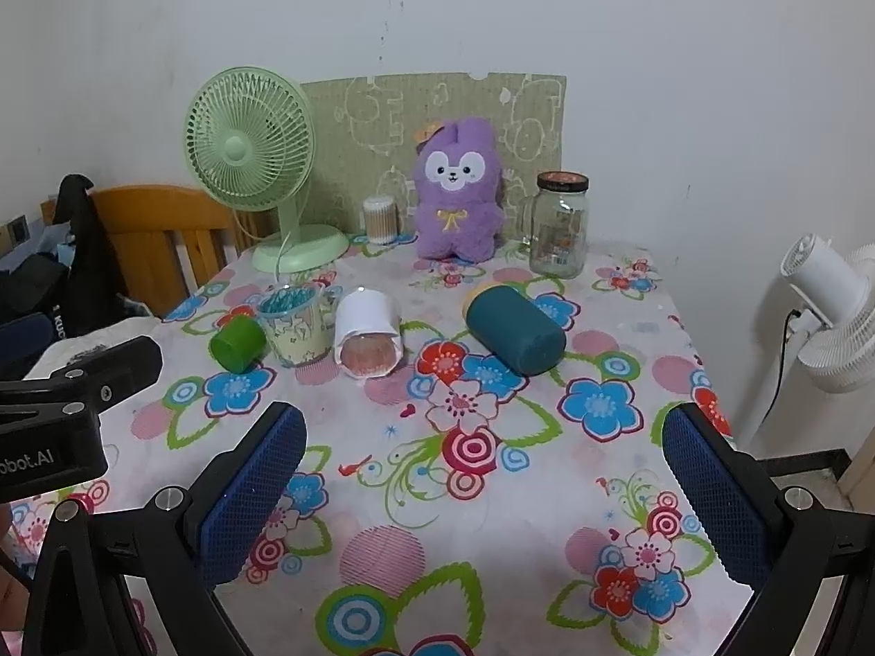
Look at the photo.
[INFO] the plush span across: 12.5 cm.
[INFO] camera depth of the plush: 62.9 cm.
